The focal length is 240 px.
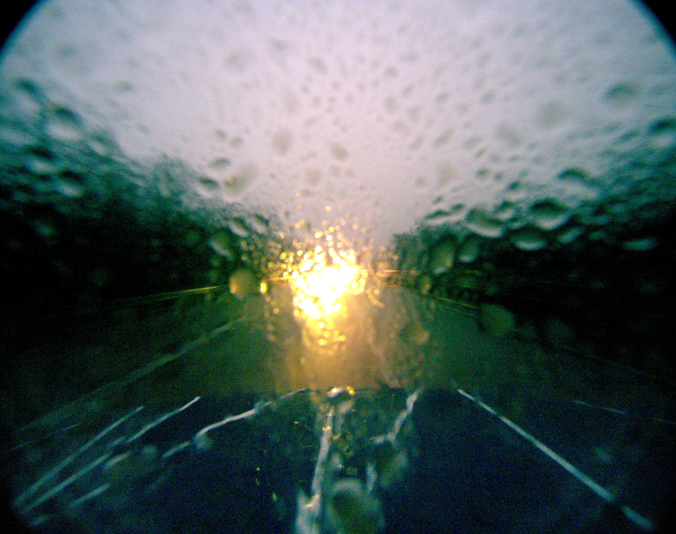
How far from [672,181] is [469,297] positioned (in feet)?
103

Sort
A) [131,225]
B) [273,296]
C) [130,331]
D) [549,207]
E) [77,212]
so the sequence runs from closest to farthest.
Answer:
[130,331]
[273,296]
[77,212]
[131,225]
[549,207]

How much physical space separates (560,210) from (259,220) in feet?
228

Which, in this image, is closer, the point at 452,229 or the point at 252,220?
the point at 252,220

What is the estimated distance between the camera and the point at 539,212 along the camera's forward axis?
43.5 metres

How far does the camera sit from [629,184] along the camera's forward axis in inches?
1030

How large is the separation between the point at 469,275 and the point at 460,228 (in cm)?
7601

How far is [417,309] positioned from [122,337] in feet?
31.7

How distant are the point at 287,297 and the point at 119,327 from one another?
812 centimetres

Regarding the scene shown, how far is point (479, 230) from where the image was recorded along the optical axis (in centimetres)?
6911

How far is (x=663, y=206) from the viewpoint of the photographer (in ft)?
79.2

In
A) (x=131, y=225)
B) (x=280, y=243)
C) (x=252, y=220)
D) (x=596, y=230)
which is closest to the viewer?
(x=596, y=230)

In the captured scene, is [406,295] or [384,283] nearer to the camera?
[406,295]

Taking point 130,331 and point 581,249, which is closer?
point 130,331

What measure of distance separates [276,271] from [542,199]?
175 feet

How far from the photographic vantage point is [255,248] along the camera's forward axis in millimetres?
73926

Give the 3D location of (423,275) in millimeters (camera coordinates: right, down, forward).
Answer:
(6092, 420, 17166)

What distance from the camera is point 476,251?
56.6 metres

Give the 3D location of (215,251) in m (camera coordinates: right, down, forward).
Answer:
(-12.98, -1.92, 24.85)

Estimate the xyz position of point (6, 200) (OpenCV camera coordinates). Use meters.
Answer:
(-16.89, -3.48, 12.05)

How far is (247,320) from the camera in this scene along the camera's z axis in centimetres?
833

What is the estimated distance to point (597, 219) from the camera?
33.9 m

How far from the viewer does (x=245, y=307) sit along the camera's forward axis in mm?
11465
